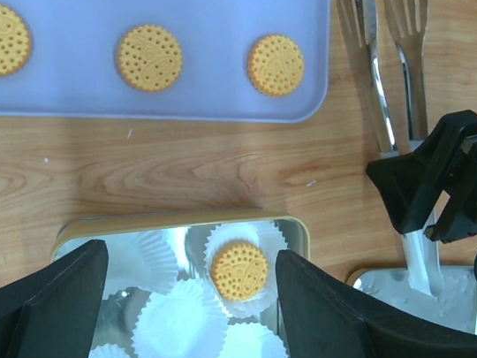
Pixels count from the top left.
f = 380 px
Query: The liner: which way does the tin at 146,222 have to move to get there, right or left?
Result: Right.
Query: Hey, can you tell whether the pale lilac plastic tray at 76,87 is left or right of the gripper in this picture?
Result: Left.
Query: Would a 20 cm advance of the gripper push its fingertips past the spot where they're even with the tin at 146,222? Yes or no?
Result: Yes.
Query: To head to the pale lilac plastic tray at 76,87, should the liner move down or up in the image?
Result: Up.
